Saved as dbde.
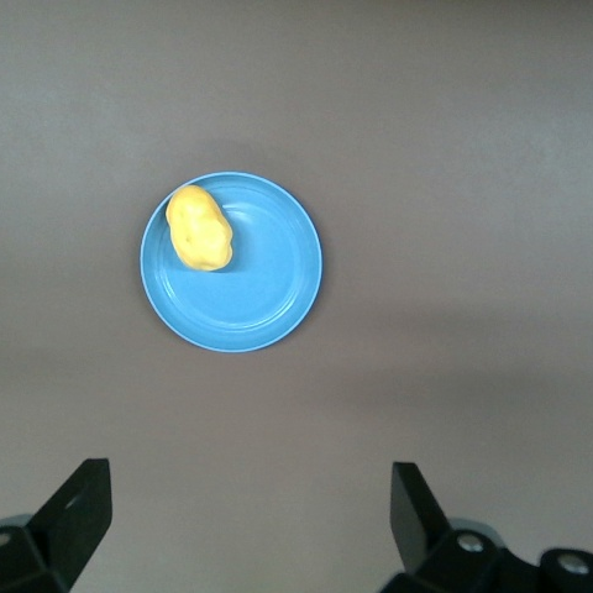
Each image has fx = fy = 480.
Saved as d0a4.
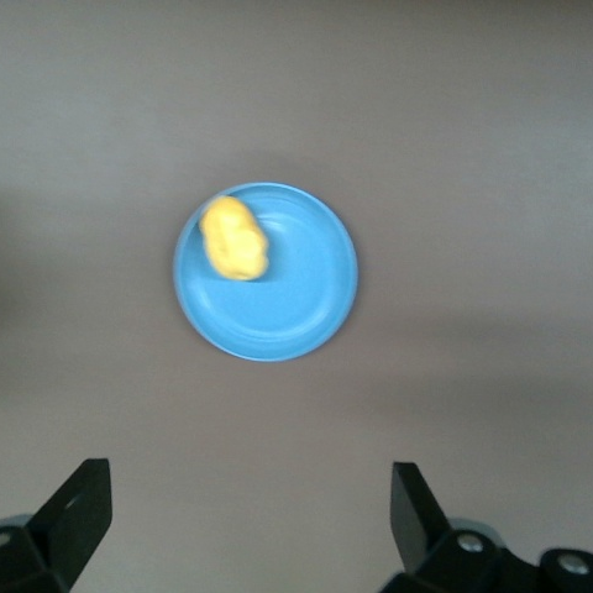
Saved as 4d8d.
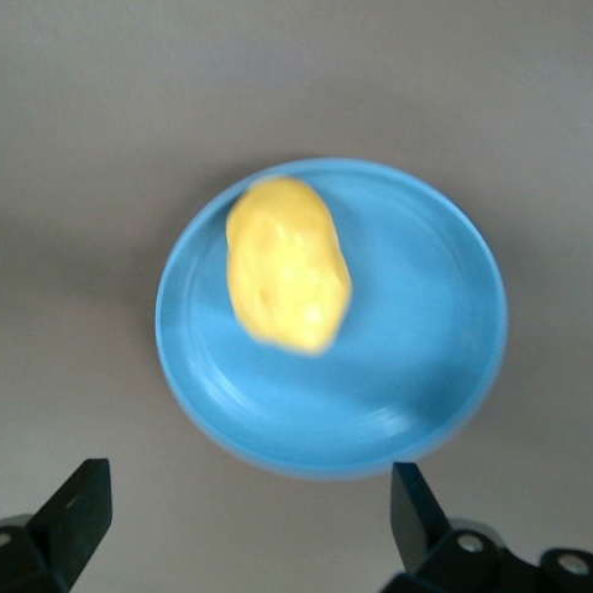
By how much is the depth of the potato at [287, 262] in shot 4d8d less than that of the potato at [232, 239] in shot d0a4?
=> 268 mm
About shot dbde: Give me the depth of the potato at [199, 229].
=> 483 mm
